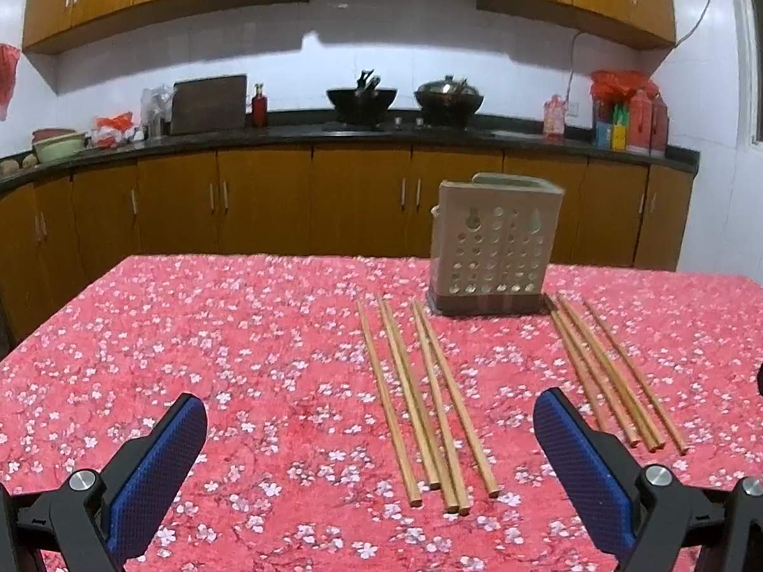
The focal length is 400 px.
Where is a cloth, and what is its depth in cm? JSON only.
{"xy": [292, 568], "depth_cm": 16.2}
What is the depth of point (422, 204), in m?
1.54
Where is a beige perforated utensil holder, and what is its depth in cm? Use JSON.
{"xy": [493, 225], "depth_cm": 38.4}
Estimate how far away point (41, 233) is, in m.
1.20
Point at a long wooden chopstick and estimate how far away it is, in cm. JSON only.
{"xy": [667, 421], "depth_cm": 24.9}
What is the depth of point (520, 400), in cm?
29.1
